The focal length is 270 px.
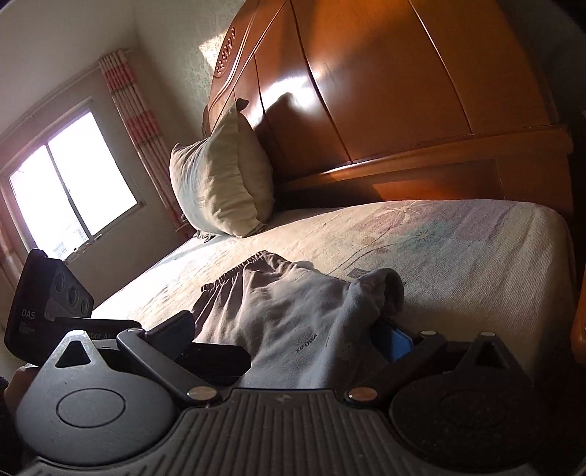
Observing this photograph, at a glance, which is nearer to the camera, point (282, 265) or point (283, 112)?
point (282, 265)

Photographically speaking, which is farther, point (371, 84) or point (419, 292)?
point (371, 84)

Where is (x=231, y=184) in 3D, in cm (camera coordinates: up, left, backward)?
(17.5, 13.6, -69.3)

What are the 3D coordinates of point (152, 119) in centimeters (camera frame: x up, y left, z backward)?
(125.4, 125.0, -216.3)

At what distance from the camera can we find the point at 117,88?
1.961m

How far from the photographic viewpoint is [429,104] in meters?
0.261

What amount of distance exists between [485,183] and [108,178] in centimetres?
293.6

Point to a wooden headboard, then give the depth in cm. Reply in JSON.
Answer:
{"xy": [384, 91], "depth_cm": 31.2}

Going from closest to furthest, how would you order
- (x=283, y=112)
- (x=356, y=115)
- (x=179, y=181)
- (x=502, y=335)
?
1. (x=502, y=335)
2. (x=356, y=115)
3. (x=283, y=112)
4. (x=179, y=181)

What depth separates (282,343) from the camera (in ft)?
0.673

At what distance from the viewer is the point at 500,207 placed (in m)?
0.215

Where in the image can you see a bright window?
[69, 182]

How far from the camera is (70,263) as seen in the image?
211.5 cm

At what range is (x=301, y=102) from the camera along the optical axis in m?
0.497

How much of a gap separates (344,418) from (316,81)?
505 millimetres

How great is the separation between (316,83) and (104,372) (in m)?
0.511

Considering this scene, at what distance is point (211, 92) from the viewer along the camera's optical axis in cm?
113.8

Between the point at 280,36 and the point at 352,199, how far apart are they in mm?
400

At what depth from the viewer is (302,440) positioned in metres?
0.042
